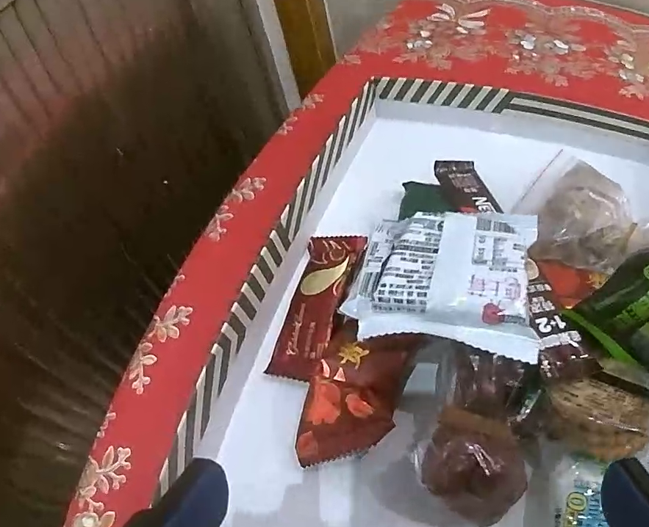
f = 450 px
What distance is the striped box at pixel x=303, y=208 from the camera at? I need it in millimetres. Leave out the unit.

252

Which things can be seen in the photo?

Assorted wrapped packets, box, red patterned cloth, gripper tips

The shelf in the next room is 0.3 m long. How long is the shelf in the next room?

The shelf in the next room is 0.3 m long.

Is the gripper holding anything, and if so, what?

No, the gripper's fingers are open with nothing held between them.

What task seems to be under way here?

Picking up wrapped items

